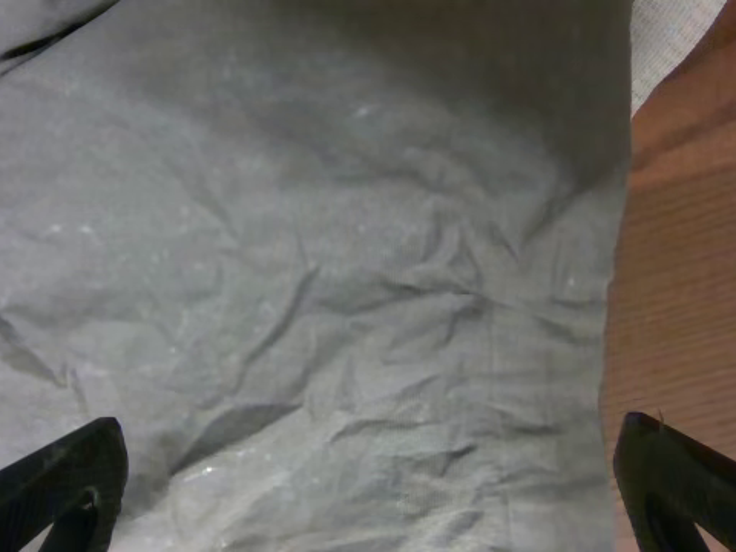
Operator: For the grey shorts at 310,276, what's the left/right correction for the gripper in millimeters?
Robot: left by 24
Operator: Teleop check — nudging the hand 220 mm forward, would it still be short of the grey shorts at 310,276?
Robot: no
